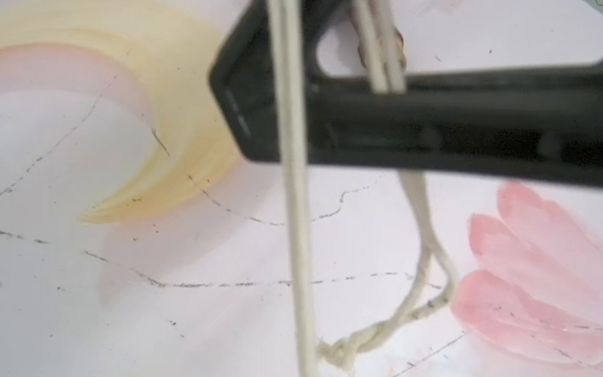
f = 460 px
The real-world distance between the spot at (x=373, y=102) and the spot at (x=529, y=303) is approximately 21 cm.
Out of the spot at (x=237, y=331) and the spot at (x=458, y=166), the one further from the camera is the spot at (x=237, y=331).
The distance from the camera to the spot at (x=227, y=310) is 20 cm.
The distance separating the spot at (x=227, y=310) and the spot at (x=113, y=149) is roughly 10 cm.
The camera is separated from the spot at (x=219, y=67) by 8 cm.
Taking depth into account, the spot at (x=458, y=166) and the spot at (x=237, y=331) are 16 cm apart.
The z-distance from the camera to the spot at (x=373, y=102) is 7 cm.
